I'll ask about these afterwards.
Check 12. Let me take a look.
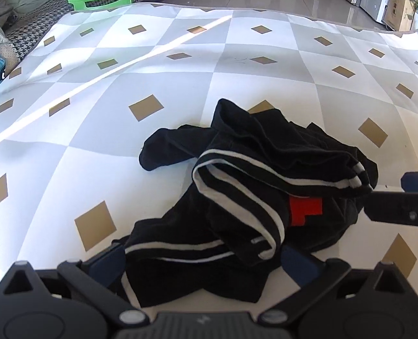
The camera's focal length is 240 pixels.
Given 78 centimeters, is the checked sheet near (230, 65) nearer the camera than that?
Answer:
yes
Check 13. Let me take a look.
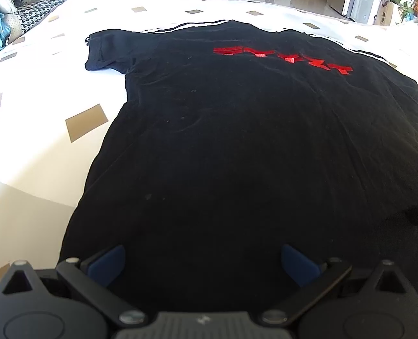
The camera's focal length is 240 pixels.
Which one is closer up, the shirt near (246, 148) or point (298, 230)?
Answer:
point (298, 230)
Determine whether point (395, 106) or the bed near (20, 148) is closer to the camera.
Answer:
the bed near (20, 148)
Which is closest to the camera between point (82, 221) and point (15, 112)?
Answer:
point (82, 221)
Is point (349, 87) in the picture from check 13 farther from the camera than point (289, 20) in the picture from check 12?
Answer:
no
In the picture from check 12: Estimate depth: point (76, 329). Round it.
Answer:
5 centimeters
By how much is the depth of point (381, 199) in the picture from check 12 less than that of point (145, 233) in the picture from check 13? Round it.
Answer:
3 centimeters
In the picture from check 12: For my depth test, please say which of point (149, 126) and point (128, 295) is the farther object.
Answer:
point (149, 126)
